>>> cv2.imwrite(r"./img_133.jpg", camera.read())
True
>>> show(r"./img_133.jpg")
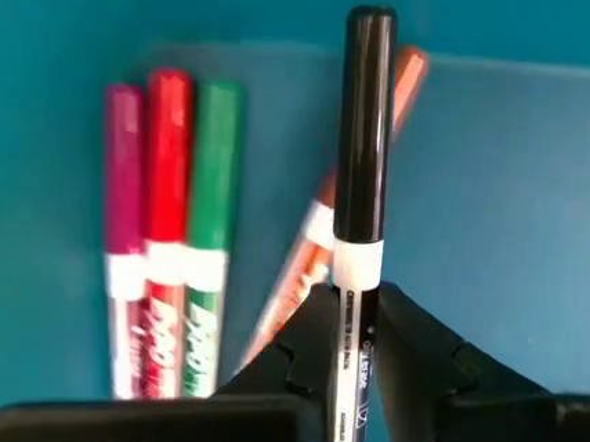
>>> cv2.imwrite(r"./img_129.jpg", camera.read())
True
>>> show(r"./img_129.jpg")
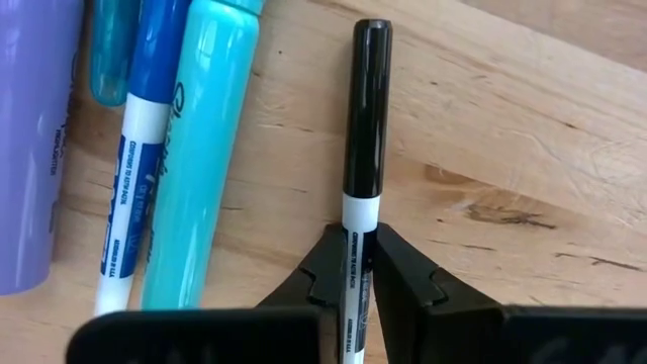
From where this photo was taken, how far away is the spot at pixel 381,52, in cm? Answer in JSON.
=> {"estimate_cm": 6.8}
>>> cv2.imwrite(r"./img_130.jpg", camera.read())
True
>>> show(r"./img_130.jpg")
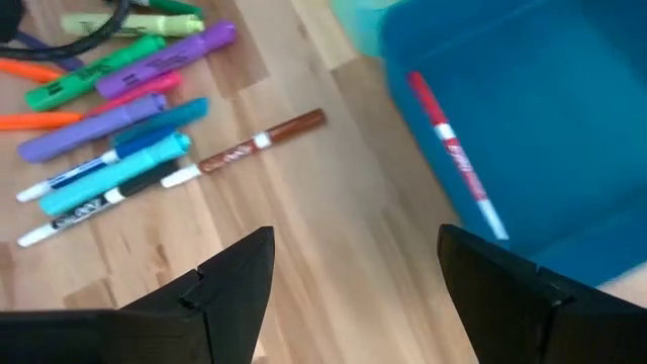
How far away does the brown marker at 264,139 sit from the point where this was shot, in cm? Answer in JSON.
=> {"estimate_cm": 25.1}
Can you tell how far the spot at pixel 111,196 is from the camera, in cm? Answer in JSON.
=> {"estimate_cm": 24.9}
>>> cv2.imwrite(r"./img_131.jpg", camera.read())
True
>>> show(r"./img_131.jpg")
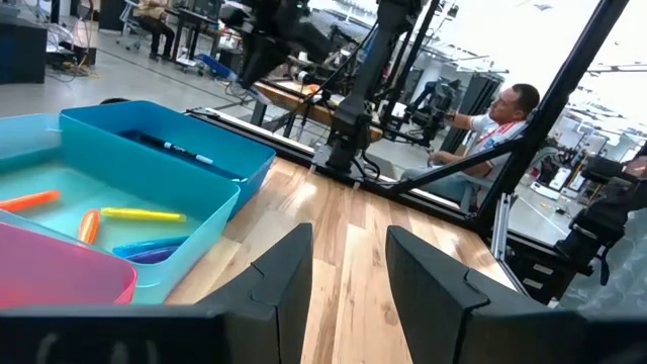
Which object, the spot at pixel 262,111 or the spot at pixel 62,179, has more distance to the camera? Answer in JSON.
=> {"estimate": "spot at pixel 262,111"}
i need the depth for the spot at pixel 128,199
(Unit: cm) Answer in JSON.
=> {"estimate_cm": 40.4}
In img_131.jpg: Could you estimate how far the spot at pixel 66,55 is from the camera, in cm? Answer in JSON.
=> {"estimate_cm": 320.6}
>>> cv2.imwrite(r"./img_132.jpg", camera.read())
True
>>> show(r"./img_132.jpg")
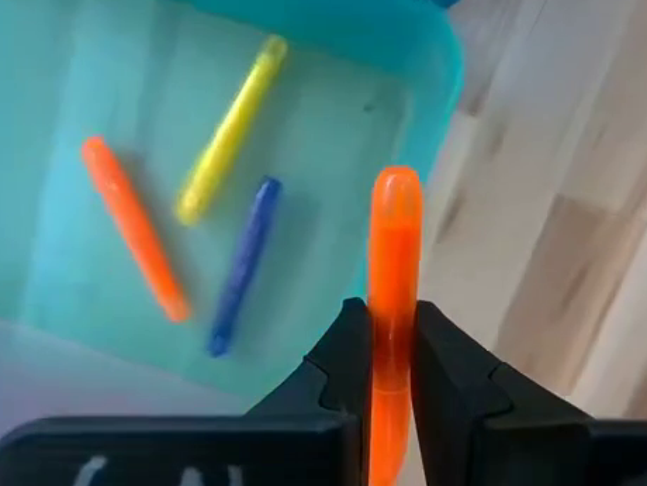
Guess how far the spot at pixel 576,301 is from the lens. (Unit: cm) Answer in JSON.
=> {"estimate_cm": 19.5}
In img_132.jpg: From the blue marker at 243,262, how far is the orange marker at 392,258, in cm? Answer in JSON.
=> {"estimate_cm": 12.4}
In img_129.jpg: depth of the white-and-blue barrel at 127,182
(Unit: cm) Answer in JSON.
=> {"estimate_cm": 7.7}
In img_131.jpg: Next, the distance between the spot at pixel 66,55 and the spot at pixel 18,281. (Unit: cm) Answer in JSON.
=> {"estimate_cm": 401.5}
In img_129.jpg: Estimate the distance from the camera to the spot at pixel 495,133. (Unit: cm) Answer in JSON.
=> {"estimate_cm": 7.9}
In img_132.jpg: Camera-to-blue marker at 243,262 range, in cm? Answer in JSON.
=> {"estimate_cm": 20.2}
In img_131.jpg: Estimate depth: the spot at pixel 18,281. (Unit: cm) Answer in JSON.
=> {"estimate_cm": 24.4}
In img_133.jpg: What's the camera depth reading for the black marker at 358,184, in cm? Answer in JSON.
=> {"estimate_cm": 8.9}
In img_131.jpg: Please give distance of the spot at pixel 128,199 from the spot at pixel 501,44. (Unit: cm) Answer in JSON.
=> {"estimate_cm": 436.5}
